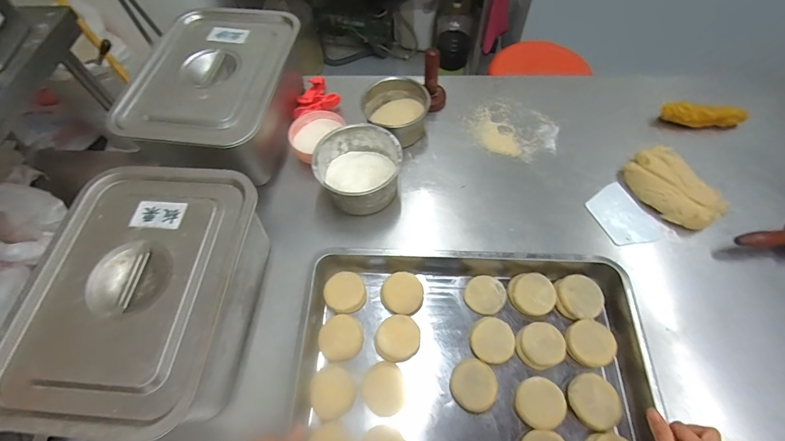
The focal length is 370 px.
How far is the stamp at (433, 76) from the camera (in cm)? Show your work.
Endpoints: (428, 49), (438, 111)
Real size ≈ 13.0 cm
Size in the image = √((438 − 428)² + (111 − 49)²) = 63 px
Depth = focal length × real size ÷ size in the image = 370 × 13.0 ÷ 63 = 76.3 cm
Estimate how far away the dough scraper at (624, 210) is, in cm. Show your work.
Endpoints: (603, 187), (657, 240)
Real size ≈ 13.5 cm
Size in the image = √((657 − 603)² + (240 − 187)²) = 76 px
Depth = focal length × real size ÷ size in the image = 370 × 13.5 ÷ 76 = 65.7 cm
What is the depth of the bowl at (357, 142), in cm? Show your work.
Endpoints: (311, 162), (401, 162)
Real size ≈ 16.6 cm
Size in the image = 401 − 311 = 90 px
Depth = focal length × real size ÷ size in the image = 370 × 16.6 ÷ 90 = 68.2 cm
